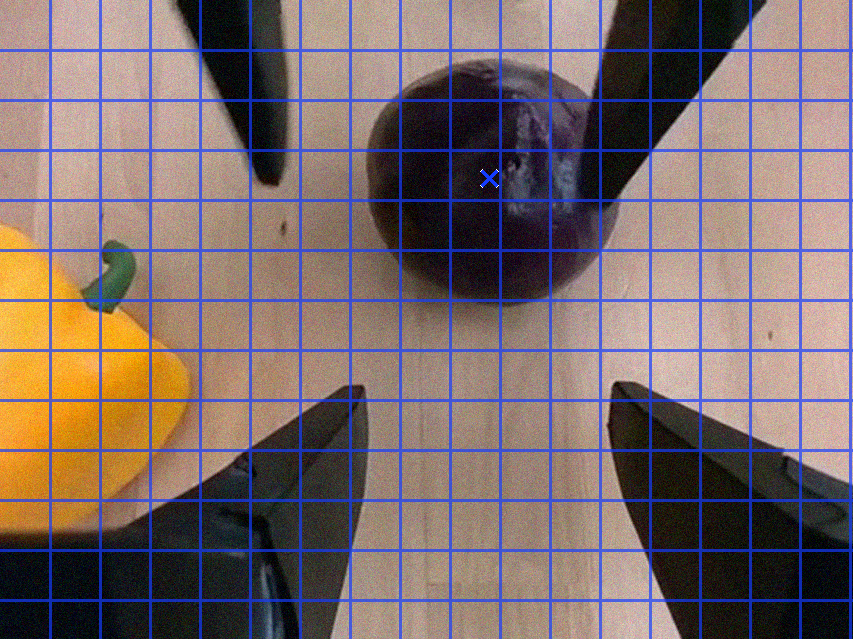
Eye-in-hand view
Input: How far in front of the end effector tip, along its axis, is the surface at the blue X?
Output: Around 0.042 m forward.
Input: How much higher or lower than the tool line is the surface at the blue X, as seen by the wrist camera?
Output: Approximately 0.039 m up.
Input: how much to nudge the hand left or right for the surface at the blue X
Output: Approximately 0.004 m right.
